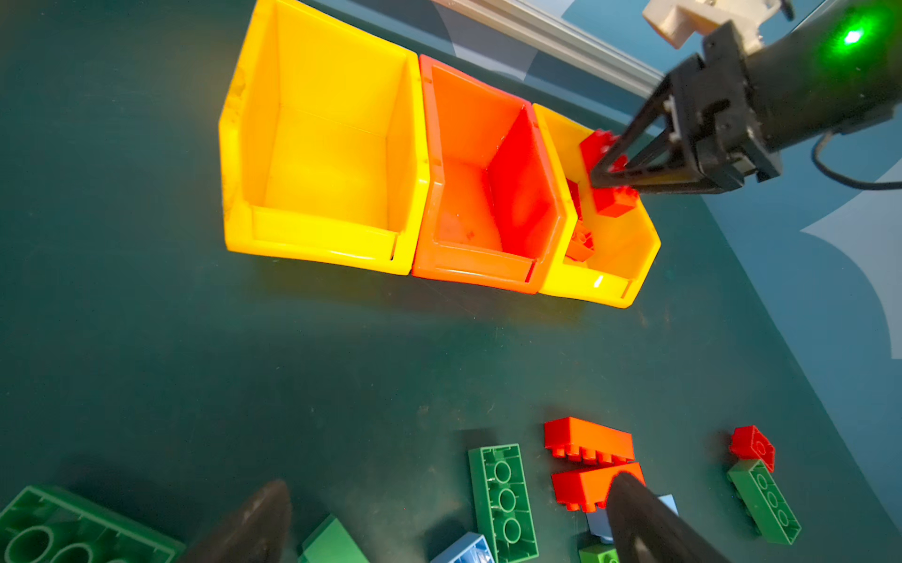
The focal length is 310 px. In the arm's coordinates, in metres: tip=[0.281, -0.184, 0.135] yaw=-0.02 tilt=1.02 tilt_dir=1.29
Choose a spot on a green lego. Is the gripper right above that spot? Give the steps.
Green lego: at (330, 546)
Spot straight below the gripper: (362, 493)
Offset right in the picture ≈ -0.019 m
Offset up in the picture ≈ -0.021 m
Picture right, in the arm's axes = (cos(yaw), sin(yaw)) = (cos(-0.02), sin(-0.02)) = (1.000, -0.020)
Picture up, in the arm's axes = (-sin(yaw), cos(yaw)) = (0.020, 1.000)
Move = offset right × picture right + offset up × picture up = -0.019 × (1.000, -0.020) + (-0.021) × (0.020, 1.000) = (-0.019, -0.021) m
Goal = tip + move = (0.281, -0.184) + (-0.019, -0.021) = (0.262, -0.205) m
Distance to move = √((-0.019)² + (-0.021)²) = 0.028 m
Lined up (within 0.02 m)? 0.028 ≥ 0.02, so no
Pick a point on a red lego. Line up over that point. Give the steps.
Red lego: at (750, 446)
Spot straight below the gripper: (362, 493)
Offset right in the picture ≈ 0.392 m
Offset up in the picture ≈ 0.037 m
Picture right, in the arm's axes = (cos(yaw), sin(yaw)) = (cos(-0.02), sin(-0.02)) = (1.000, -0.020)
Picture up, in the arm's axes = (-sin(yaw), cos(yaw)) = (0.020, 1.000)
Move = offset right × picture right + offset up × picture up = 0.392 × (1.000, -0.020) + 0.037 × (0.020, 1.000) = (0.393, 0.029) m
Goal = tip + move = (0.281, -0.184) + (0.393, 0.029) = (0.674, -0.155) m
Distance to move = √(0.393² + 0.029²) = 0.394 m
Lined up before the move (within 0.02 m)? 0.394 ≥ 0.02, so no
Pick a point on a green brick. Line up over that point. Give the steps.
Green brick: at (505, 526)
Spot straight below the gripper: (362, 493)
Offset right in the picture ≈ 0.092 m
Offset up in the picture ≈ -0.019 m
Picture right, in the arm's axes = (cos(yaw), sin(yaw)) = (cos(-0.02), sin(-0.02)) = (1.000, -0.020)
Picture up, in the arm's axes = (-sin(yaw), cos(yaw)) = (0.020, 1.000)
Move = offset right × picture right + offset up × picture up = 0.092 × (1.000, -0.020) + (-0.019) × (0.020, 1.000) = (0.092, -0.021) m
Goal = tip + move = (0.281, -0.184) + (0.092, -0.021) = (0.373, -0.205) m
Distance to move = √(0.092² + (-0.021)²) = 0.094 m
Lined up before the move (within 0.02 m)? 0.094 ≥ 0.02, so no
